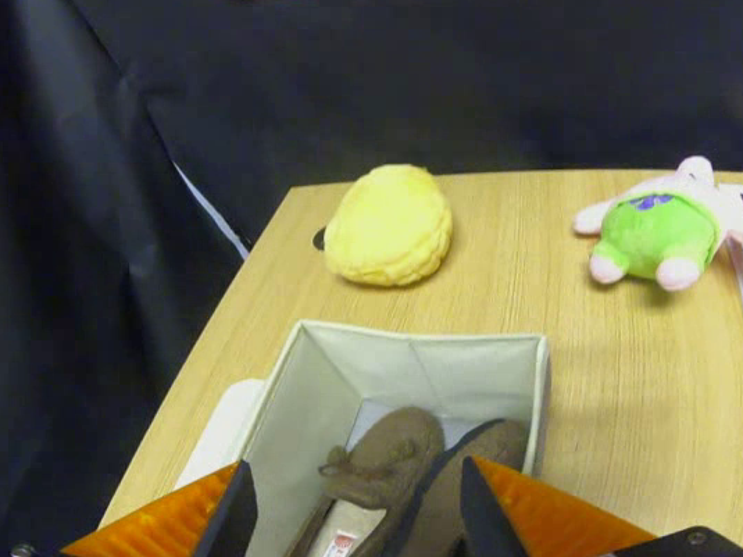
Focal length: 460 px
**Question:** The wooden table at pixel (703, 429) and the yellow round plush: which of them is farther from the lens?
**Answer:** the yellow round plush

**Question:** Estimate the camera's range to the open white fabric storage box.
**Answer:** around 31.1 centimeters

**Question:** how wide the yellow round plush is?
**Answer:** around 14.6 centimeters

